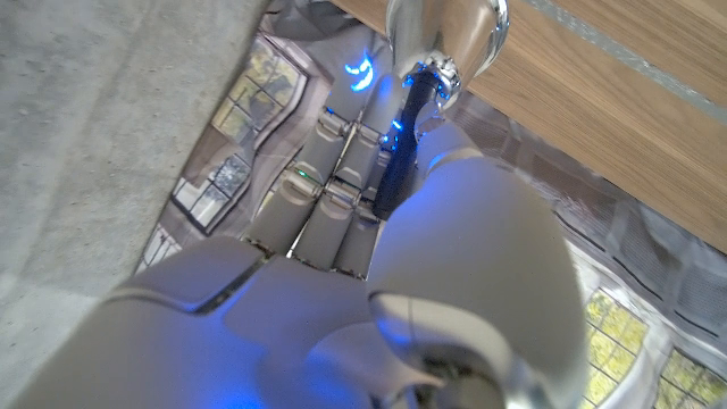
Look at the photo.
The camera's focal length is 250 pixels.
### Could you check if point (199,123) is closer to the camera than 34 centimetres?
no

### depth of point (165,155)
Depth: 54.3 centimetres.

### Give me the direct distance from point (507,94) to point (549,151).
That's roughly 18.0 centimetres.

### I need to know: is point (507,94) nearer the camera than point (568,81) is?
no

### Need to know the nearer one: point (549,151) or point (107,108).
It looks like point (107,108) is nearer.

